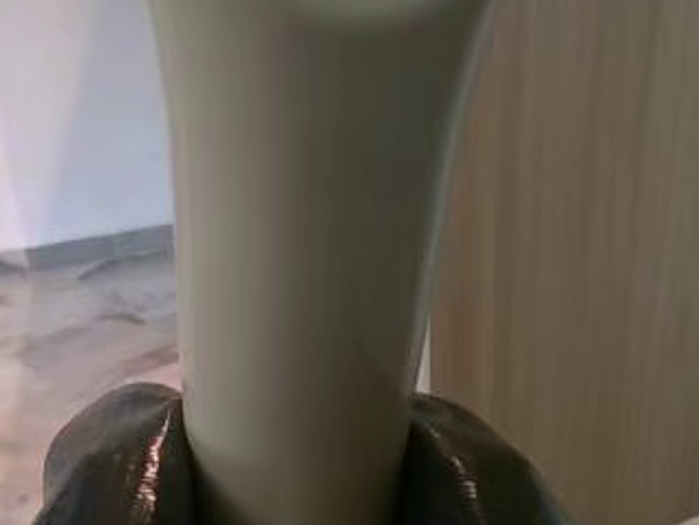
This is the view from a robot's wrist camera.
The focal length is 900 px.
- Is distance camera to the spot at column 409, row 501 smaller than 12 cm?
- yes
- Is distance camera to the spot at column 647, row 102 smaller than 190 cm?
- yes
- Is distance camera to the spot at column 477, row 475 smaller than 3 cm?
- no
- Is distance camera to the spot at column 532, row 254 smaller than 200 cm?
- yes
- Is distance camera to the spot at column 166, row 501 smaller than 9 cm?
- yes
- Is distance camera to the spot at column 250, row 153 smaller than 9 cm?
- yes
